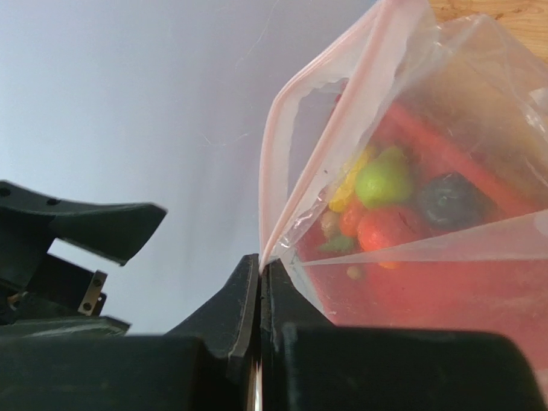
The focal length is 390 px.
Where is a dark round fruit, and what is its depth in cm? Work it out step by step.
Location: (448, 197)
Endpoints: (440, 176), (458, 229)
Apparent size = √((458 - 440)² + (229 - 176)²) = 56 px
Real size ≈ 4.1 cm
Distance = focal length · real size / apparent size = 390 · 4.1 / 56 = 28.6 cm
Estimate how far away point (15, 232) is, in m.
0.26
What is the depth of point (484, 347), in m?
0.03
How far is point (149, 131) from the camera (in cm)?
63.1
